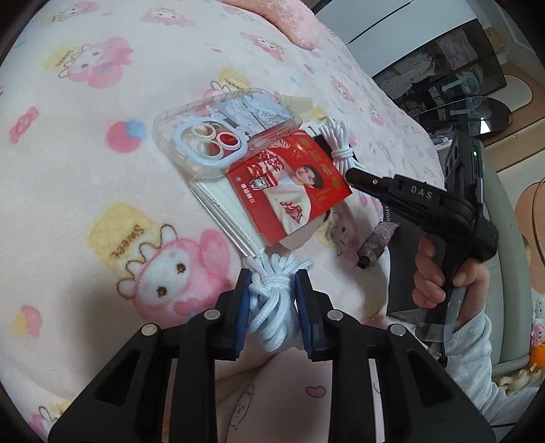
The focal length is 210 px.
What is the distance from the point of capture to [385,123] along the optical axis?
61.9 cm

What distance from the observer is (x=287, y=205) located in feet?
0.536

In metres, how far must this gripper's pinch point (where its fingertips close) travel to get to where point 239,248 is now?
0.032

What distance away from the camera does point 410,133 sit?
926 mm

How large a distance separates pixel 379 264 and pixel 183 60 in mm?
380

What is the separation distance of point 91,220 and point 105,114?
82mm

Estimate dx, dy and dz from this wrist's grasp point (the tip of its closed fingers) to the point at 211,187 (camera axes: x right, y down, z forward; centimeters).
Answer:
(-4.1, -5.8, 0.9)

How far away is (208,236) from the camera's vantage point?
139 millimetres

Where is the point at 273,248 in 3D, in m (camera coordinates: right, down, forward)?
(0.002, 0.021, 0.165)

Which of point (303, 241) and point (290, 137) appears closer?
point (303, 241)

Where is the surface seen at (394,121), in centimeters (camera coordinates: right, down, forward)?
(60.1, -48.9, 80.1)

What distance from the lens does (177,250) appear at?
0.400 feet

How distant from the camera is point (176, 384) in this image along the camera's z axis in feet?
0.136

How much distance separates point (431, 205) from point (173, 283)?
19.3 cm

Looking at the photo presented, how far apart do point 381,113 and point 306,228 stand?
751mm

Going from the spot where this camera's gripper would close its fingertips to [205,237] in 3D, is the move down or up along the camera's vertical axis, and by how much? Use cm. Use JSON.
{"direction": "up", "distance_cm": 2.5}

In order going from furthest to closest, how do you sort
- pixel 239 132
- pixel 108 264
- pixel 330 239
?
pixel 330 239 > pixel 239 132 > pixel 108 264

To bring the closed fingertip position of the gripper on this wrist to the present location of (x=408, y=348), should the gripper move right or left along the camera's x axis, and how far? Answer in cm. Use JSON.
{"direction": "right", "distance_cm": 4.8}

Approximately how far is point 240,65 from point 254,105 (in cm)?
8.6

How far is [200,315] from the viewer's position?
0.075 m

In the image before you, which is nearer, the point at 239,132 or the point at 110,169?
the point at 110,169

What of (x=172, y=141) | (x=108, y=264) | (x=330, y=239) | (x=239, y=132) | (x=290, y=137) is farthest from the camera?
(x=330, y=239)

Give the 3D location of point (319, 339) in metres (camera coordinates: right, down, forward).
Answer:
(0.018, 0.043, 0.068)

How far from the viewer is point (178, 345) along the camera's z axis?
6.2cm

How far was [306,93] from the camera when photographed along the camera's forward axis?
30.1cm

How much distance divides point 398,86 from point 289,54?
6.178ft
